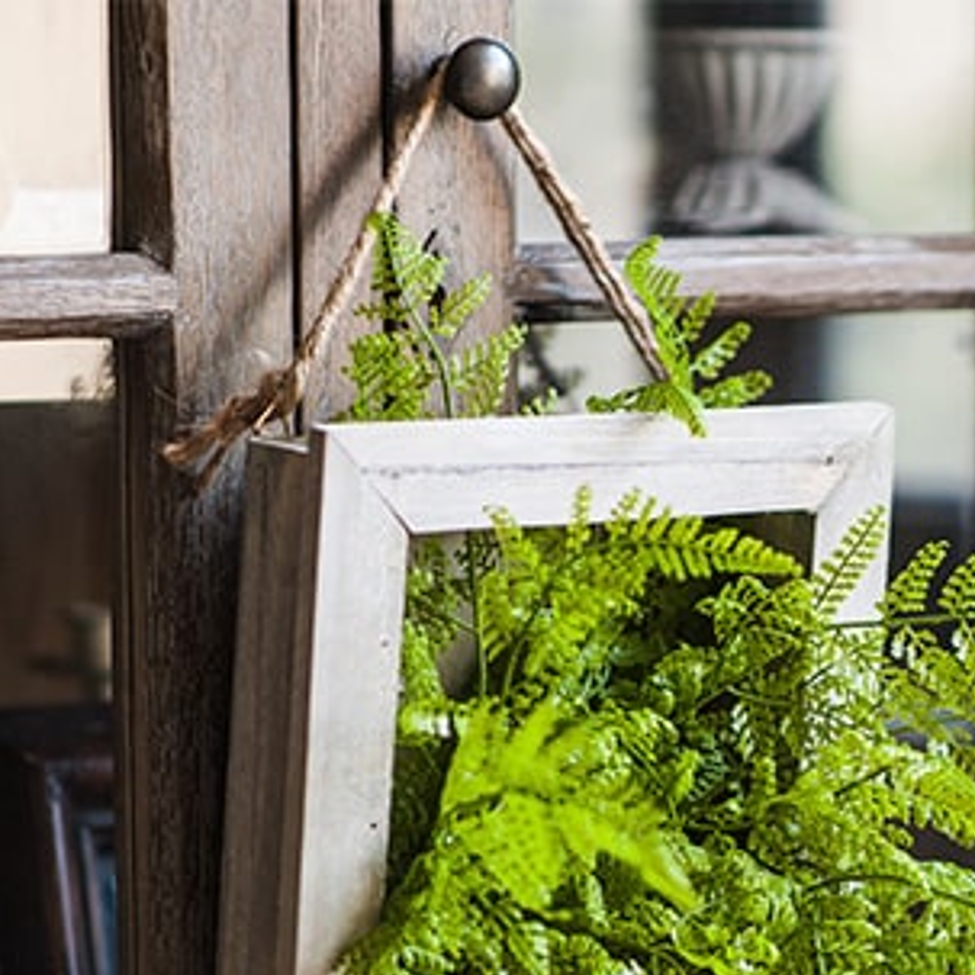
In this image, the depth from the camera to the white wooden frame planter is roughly 1.3 m.
